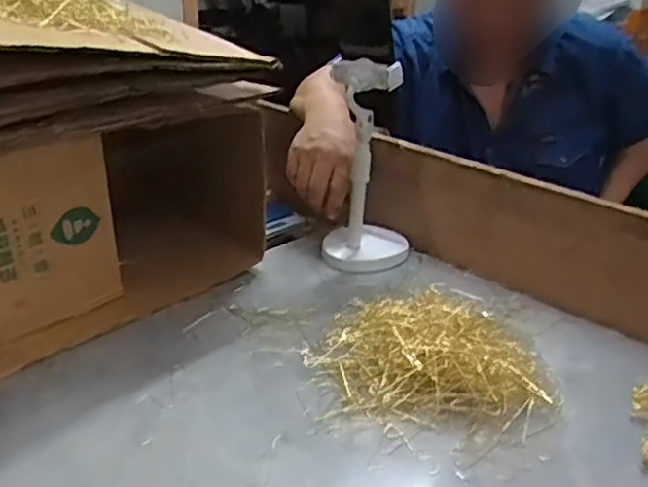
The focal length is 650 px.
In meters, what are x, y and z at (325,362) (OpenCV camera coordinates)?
(0.001, 0.121, 0.661)

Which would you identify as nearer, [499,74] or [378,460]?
[378,460]

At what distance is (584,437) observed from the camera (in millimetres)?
585

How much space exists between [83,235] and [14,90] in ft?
0.700

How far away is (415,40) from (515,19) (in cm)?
19.9

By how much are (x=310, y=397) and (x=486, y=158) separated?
934 mm

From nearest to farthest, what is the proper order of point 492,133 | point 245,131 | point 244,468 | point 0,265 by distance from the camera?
point 244,468
point 0,265
point 245,131
point 492,133

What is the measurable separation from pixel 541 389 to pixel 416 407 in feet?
0.406

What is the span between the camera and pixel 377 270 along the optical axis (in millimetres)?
879

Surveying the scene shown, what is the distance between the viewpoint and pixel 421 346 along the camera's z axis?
0.632 metres

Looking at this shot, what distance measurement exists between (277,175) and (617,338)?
0.588 meters

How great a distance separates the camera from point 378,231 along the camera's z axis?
959 mm

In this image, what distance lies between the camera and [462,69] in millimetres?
1376

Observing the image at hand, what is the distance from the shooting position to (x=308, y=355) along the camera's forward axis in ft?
2.212

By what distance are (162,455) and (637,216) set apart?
1.804 feet

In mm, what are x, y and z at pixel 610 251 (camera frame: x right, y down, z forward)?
(344, 10, 784)

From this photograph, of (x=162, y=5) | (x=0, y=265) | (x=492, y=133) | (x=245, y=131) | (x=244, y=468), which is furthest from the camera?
(x=492, y=133)

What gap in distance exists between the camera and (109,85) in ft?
1.953

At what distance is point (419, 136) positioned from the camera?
1.390m

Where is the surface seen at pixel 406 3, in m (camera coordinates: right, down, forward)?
(0.222, -0.647, 1.761)

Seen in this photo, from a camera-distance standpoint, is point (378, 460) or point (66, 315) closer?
point (378, 460)

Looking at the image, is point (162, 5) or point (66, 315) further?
point (162, 5)

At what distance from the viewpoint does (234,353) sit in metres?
0.685
